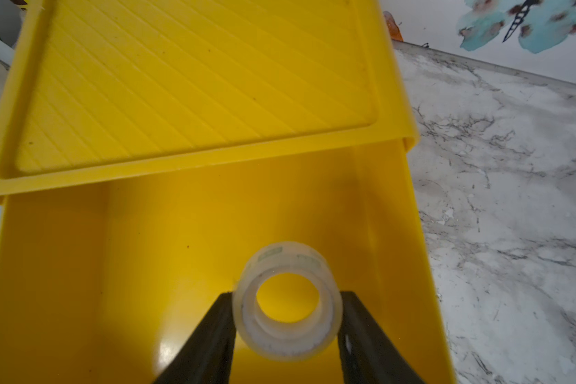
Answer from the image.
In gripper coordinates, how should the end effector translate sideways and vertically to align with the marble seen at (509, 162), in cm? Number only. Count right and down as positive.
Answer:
(28.9, 2.9)
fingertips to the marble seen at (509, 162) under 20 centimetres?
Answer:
nope
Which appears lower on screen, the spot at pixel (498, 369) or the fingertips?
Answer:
the spot at pixel (498, 369)
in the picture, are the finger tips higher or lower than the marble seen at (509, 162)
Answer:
lower
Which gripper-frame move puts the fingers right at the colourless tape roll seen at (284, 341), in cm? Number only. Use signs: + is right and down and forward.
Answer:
(0.1, 0.1, -1.2)
